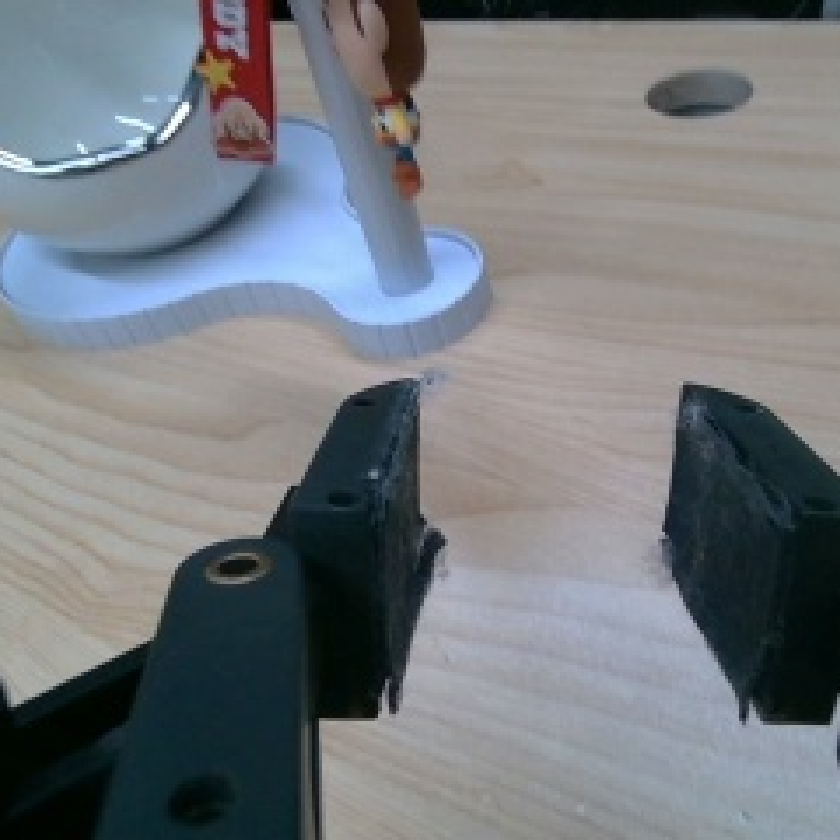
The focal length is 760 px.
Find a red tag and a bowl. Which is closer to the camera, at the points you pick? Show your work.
Red tag: pixel (236, 71), depth ≈ 20.4 cm
Bowl: pixel (57, 92), depth ≈ 33.1 cm
Compare the depths: 20.4 < 33.1
Answer: red tag
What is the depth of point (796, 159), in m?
0.312
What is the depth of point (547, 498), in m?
0.215
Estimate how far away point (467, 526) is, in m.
0.213
